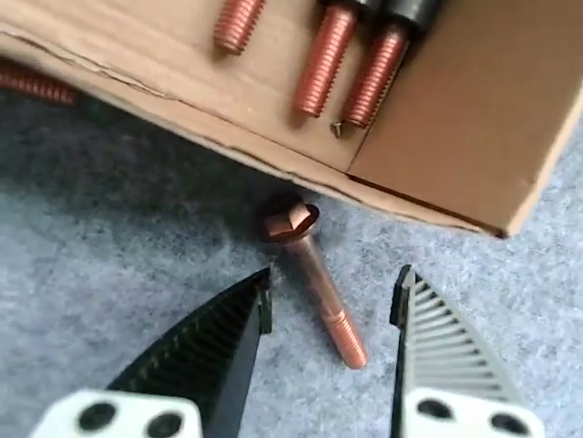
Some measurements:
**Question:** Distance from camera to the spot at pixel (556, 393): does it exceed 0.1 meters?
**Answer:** yes

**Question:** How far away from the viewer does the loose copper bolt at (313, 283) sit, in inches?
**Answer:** Around 5.3 inches.

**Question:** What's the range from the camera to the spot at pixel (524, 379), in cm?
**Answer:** Looks like 20.2 centimeters.

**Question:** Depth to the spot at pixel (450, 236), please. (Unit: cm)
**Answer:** It's about 15.6 centimeters away.

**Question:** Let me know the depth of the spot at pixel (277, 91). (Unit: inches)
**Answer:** The spot at pixel (277, 91) sits about 4.7 inches away.

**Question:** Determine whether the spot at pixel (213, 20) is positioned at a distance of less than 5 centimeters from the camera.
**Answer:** no

